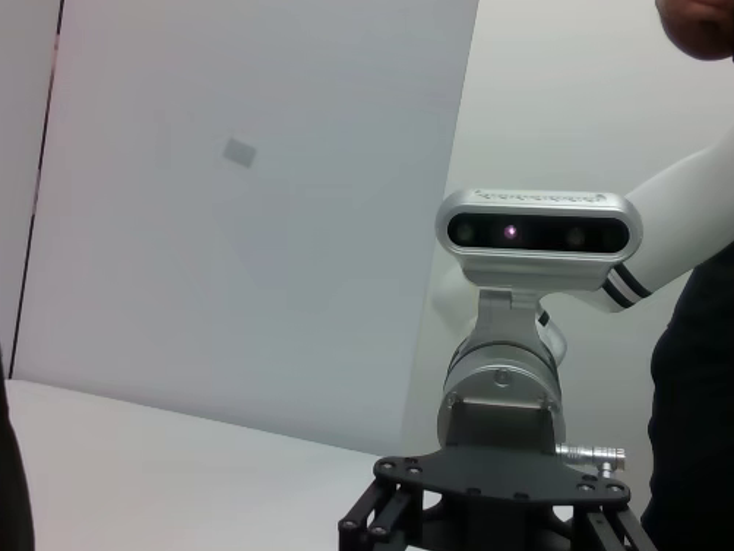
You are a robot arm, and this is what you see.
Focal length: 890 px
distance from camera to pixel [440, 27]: 82 cm.
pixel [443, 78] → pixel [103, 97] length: 32 cm.
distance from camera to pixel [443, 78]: 83 cm.
